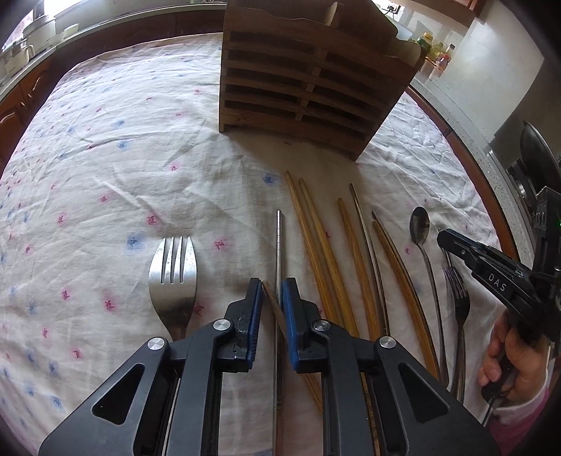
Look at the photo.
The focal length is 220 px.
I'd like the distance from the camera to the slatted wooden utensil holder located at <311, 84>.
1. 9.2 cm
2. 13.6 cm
2
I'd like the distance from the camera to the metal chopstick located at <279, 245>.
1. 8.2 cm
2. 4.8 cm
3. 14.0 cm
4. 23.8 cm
3
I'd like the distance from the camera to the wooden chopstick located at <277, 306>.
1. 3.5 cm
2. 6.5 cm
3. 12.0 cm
3
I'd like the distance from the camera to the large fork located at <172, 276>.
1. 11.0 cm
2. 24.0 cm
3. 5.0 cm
1
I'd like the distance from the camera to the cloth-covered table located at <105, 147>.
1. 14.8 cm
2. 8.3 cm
1
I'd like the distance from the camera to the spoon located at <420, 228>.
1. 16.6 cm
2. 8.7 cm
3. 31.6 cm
1
